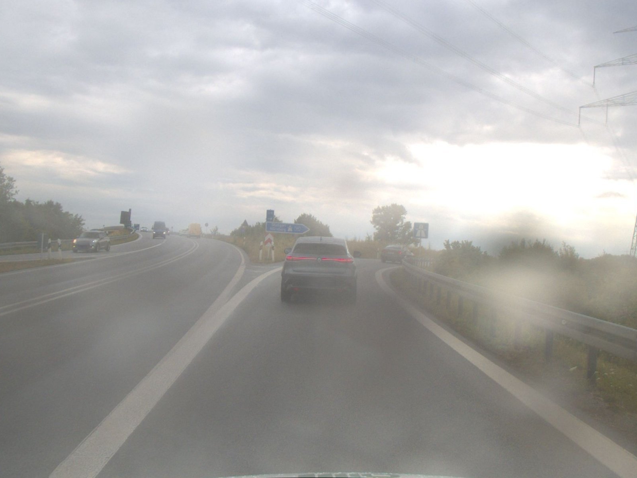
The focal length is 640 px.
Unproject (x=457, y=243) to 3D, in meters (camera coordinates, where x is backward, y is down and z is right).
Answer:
(-38.23, 0.24, 8.26)

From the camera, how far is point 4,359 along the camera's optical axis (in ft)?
24.7

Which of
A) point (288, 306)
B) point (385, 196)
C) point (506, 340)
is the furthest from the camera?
point (385, 196)

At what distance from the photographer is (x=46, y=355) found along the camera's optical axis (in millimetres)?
7704

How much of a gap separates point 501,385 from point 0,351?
6169 mm

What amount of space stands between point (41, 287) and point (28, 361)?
399 inches

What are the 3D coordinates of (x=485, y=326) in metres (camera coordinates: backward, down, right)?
(-12.03, 1.55, 3.11)

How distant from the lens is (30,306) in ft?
42.4

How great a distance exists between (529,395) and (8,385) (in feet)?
16.9

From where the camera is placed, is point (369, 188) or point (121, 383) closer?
point (121, 383)

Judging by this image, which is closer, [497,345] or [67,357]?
[67,357]

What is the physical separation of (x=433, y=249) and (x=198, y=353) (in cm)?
2917

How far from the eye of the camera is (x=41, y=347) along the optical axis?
28.0 feet

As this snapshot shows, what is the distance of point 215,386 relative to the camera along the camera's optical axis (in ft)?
21.0

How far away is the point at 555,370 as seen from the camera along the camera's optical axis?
8096 millimetres

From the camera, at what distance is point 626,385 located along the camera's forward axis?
6672 millimetres

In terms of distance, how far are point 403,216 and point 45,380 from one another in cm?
3084

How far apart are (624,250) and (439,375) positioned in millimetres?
2341

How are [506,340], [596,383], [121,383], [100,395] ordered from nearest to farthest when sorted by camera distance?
[100,395] → [121,383] → [596,383] → [506,340]

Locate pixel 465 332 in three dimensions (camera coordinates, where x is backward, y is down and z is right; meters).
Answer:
(-11.15, 1.54, 2.55)

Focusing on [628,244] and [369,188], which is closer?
[628,244]

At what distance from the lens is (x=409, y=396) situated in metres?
6.29

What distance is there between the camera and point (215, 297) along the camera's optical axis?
15.2 m
